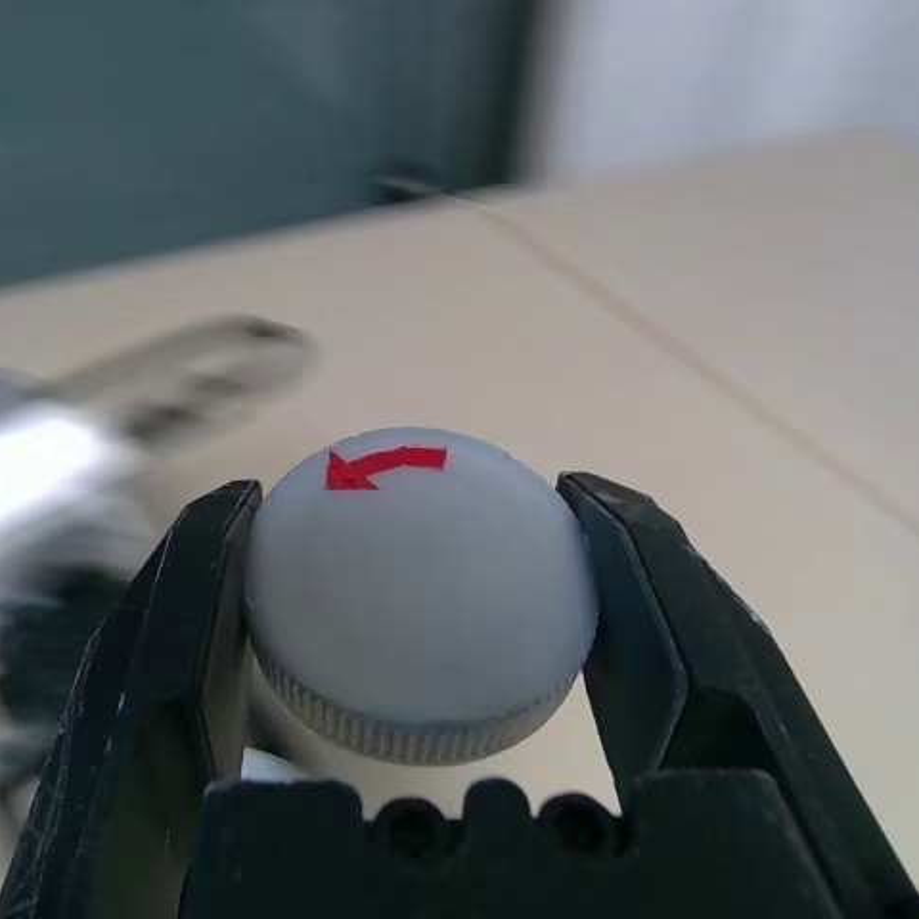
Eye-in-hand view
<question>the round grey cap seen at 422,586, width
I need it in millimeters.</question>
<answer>That'd be about 48 mm.</answer>
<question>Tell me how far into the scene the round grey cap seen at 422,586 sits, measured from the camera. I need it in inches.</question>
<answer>It's 4 in away.</answer>
